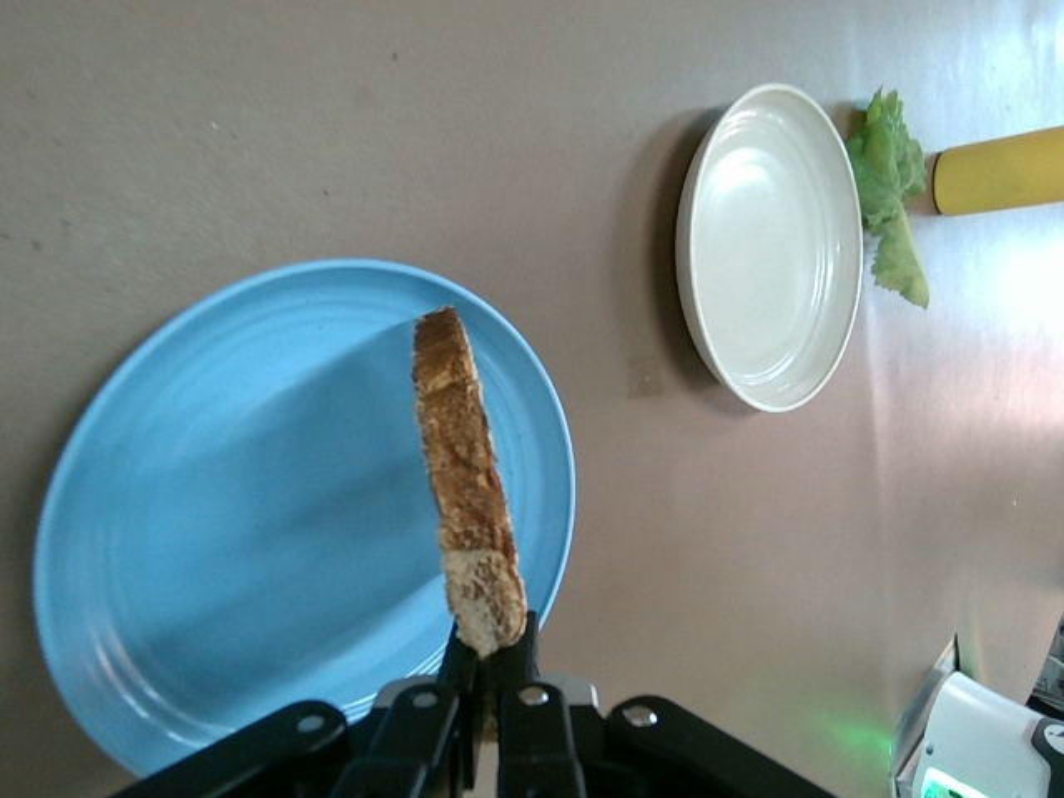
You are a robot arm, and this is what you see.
Seen from the camera, does the bread slice seen at x=486, y=586 appear farther or closer than the blue plate seen at x=238, y=564?
Closer.
Across the image, toward the bread slice seen at x=486, y=586, which way does the blue plate seen at x=238, y=564 need to go? Left or right?
Right.
